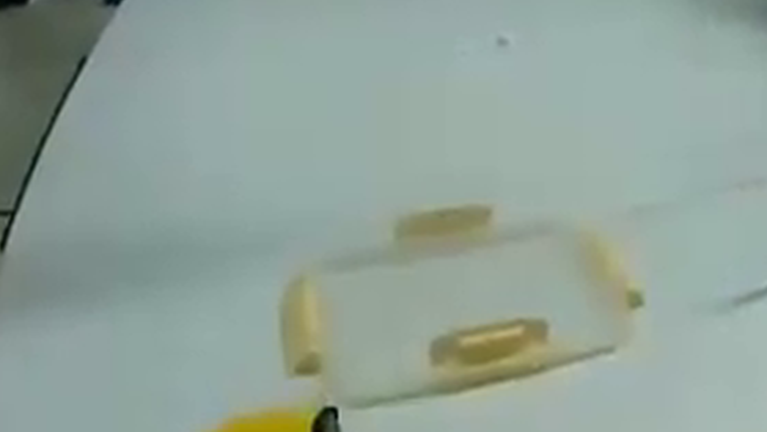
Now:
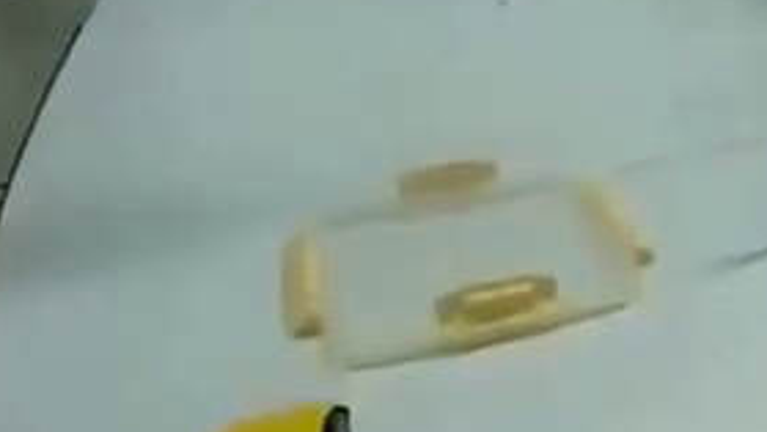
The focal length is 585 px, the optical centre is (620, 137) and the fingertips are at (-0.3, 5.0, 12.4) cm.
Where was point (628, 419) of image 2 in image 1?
out of view
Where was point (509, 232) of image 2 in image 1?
[505, 275]
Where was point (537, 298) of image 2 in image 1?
[528, 340]
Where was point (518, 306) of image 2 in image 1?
[510, 348]
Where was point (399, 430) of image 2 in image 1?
out of view
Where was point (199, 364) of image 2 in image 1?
[200, 397]
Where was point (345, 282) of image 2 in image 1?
[343, 322]
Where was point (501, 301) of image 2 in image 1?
[493, 343]
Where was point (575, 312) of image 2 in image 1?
[565, 354]
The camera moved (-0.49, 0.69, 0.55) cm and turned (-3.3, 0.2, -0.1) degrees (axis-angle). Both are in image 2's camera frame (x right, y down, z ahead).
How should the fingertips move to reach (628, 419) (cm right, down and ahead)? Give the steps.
Same point in image 1: out of view, so can't triangulate
Depth by eye ≈ 25.0 cm
Right of the camera ≈ 0.4 cm
Down from the camera ≈ 13.2 cm
Offset = (right, down, depth) - fingertips = (0.4, 13.2, 25.0) - (-0.3, 5.0, 12.4) = (0.7, 8.2, 12.6) cm
Between the fingers? no
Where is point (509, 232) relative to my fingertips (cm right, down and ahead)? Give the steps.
Same point in image 1: (505, 275)
Lens distortion: small
Without the rotation = (505, 275) rotated by (3.3, -0.2, 0.1) degrees = (504, 240)
Disparity in y = 240 - 232 = 8 px, too small to triangulate
Depth by eye ≈ 34.1 cm
Right of the camera ≈ -6.6 cm
Down from the camera ≈ 5.7 cm
Offset = (right, down, depth) - fingertips = (-6.6, 5.7, 34.1) - (-0.3, 5.0, 12.4) = (-6.3, 0.7, 21.7) cm
Between the fingers? no
